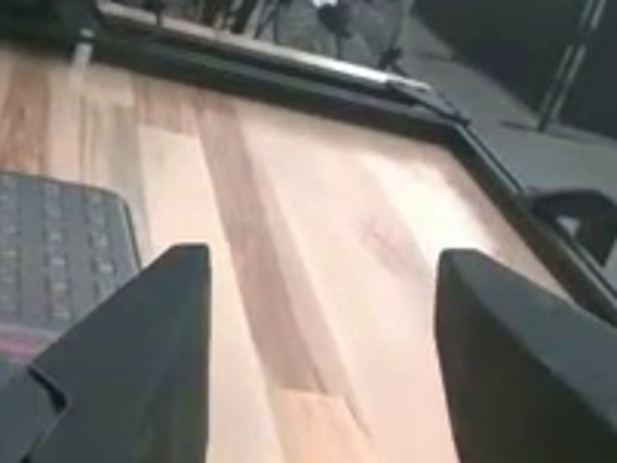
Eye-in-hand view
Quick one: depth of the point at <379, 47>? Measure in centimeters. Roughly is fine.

approx. 368 centimeters

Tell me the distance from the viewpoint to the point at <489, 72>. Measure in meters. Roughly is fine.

approx. 4.68 meters

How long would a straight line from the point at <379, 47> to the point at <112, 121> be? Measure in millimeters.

approx. 3115 millimeters

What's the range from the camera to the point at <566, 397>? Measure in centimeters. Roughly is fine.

approx. 8 centimeters

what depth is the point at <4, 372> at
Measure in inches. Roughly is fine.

approx. 12 inches

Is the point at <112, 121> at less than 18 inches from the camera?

nope

